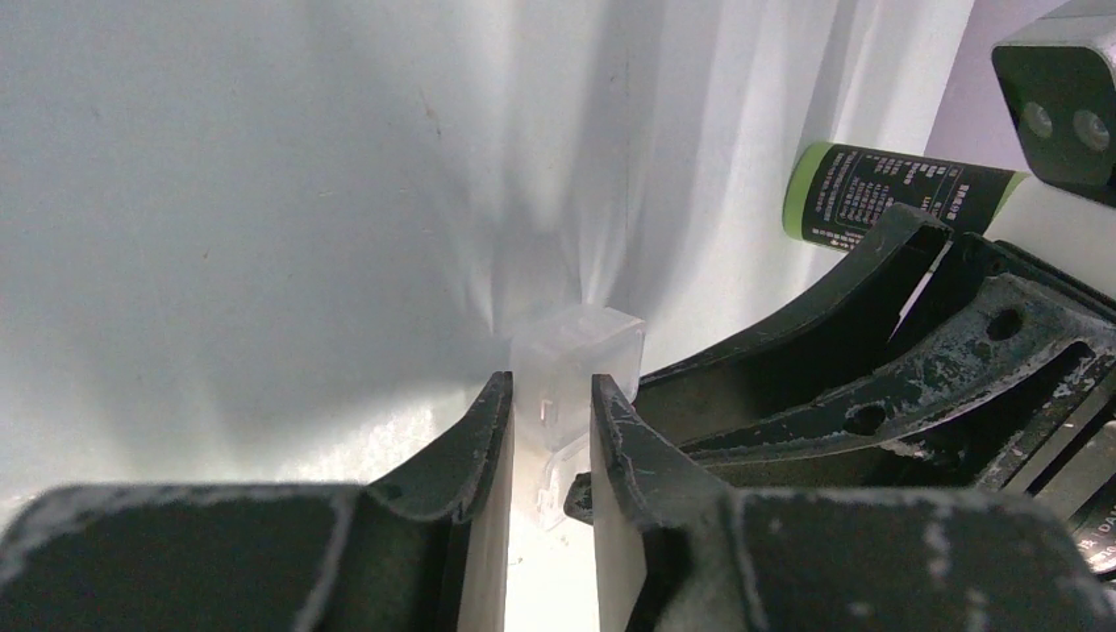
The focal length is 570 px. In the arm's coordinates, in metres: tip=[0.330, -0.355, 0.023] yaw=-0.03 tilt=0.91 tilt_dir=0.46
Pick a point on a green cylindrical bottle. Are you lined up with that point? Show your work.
Green cylindrical bottle: at (850, 181)
Where the gripper would land, going straight down: (555, 389)
Offset right in the image ≈ 0.183 m
Offset up in the image ≈ 0.021 m
Image right, in the arm's axes = (cos(yaw), sin(yaw)) = (cos(-0.03), sin(-0.03)) = (1.000, -0.030)
Image up, in the arm's axes = (-sin(yaw), cos(yaw)) = (0.030, 1.000)
Move = offset right × image right + offset up × image up = 0.183 × (1.000, -0.030) + 0.021 × (0.030, 1.000) = (0.184, 0.016) m
Goal = tip + move = (0.330, -0.355) + (0.184, 0.016) = (0.514, -0.339) m
Length of the move = √(0.184² + 0.016²) = 0.185 m
Lined up (within 0.02 m)? 0.185 ≥ 0.02, so no
